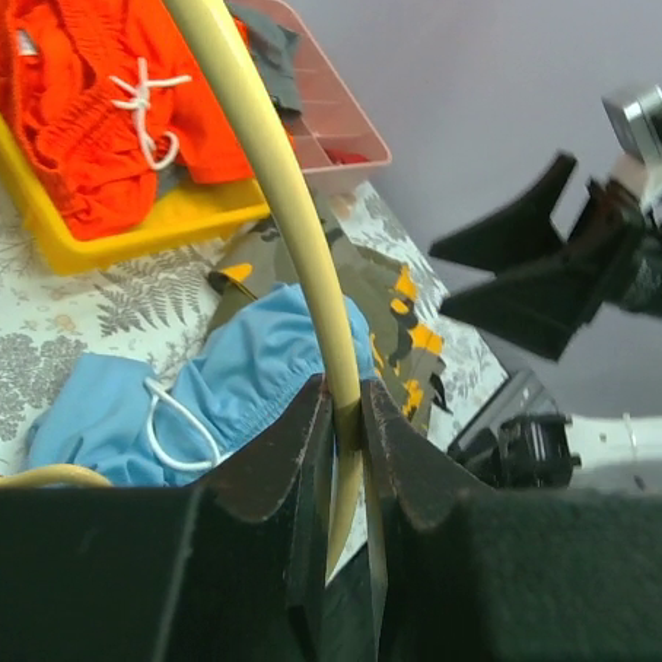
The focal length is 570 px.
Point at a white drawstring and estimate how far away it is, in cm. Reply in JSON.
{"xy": [150, 384], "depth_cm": 46.3}
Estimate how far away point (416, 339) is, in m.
0.73
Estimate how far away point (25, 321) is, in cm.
46.7
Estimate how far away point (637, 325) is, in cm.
81.1
